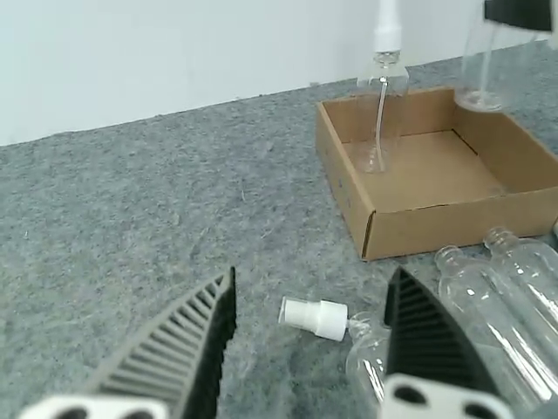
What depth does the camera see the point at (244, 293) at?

28.7 centimetres or so.

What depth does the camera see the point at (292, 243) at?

31.9 centimetres or so.

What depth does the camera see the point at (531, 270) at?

28.9 centimetres or so.

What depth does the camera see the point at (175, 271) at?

30.6 centimetres or so.

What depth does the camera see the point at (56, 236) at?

34.1 centimetres or so.

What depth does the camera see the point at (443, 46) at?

53.7 centimetres or so.

